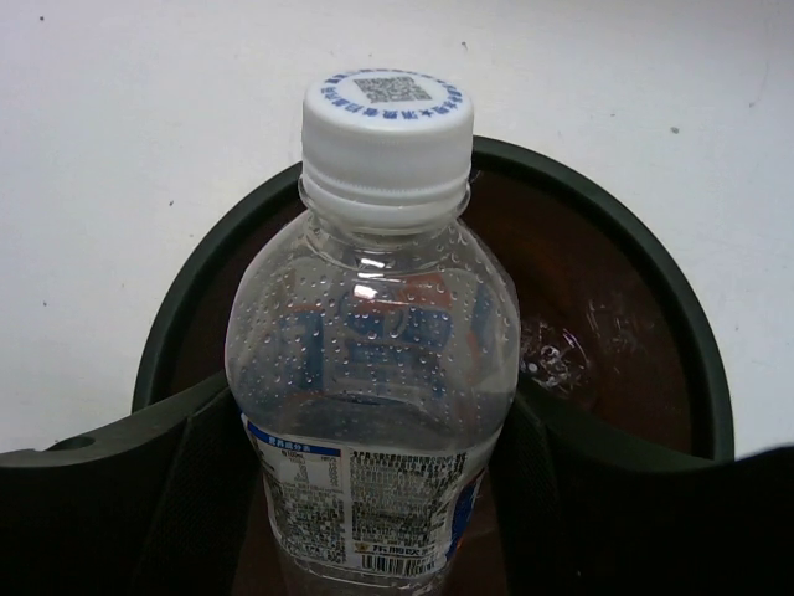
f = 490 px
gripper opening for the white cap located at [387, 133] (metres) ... 0.031
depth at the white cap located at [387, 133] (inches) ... 3.3
